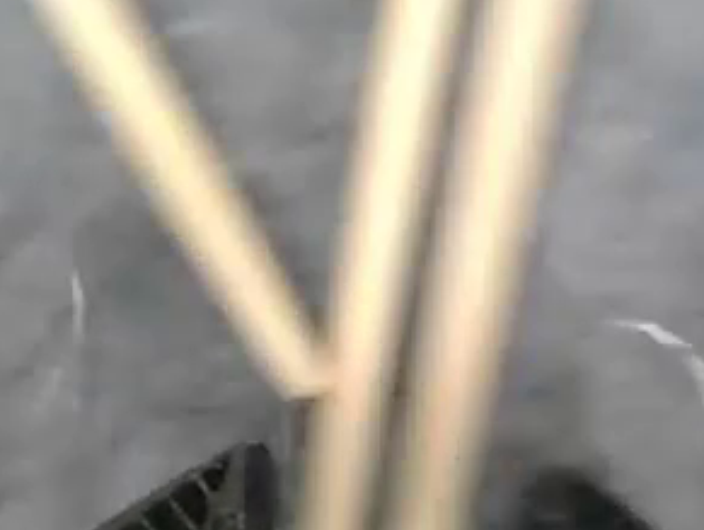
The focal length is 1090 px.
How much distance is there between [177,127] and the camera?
10.2 centimetres

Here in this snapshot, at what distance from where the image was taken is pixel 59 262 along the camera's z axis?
10.7 cm

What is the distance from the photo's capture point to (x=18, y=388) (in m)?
0.111

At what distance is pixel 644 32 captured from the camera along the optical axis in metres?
0.101

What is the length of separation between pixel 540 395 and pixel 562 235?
1.8cm

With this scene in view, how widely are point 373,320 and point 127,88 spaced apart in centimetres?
3.3

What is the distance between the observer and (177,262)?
107mm

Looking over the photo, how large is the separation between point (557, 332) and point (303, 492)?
0.032 metres

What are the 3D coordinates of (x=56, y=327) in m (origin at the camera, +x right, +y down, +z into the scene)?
(-0.029, 0.006, 0.109)

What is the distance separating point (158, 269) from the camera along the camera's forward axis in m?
0.108

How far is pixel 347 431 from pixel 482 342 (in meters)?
0.017

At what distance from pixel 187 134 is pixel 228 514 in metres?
0.038

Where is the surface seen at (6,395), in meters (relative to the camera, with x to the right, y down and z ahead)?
(-0.035, 0.013, 0.112)

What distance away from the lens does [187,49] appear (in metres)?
0.101

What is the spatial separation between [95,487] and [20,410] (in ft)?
0.038

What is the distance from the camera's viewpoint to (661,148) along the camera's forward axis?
10.5cm

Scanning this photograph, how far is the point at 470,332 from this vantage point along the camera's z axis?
0.361 ft

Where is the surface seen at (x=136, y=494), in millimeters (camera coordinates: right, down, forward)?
(-23, 25, 116)
